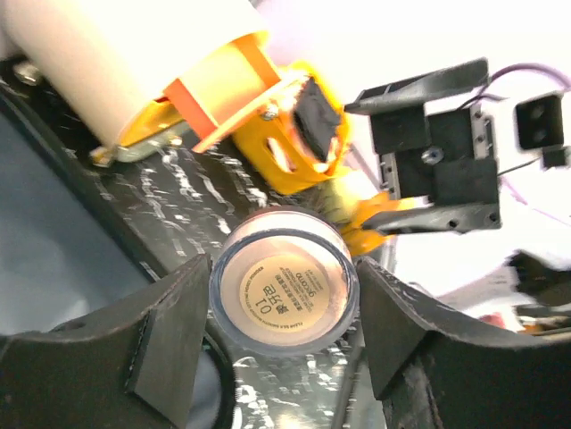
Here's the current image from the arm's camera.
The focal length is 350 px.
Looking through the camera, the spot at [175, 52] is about 319 mm away.
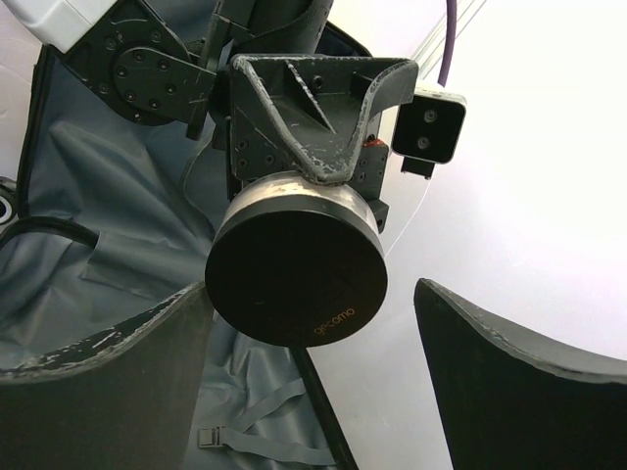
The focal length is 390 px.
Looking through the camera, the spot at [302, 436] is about 493 mm away.
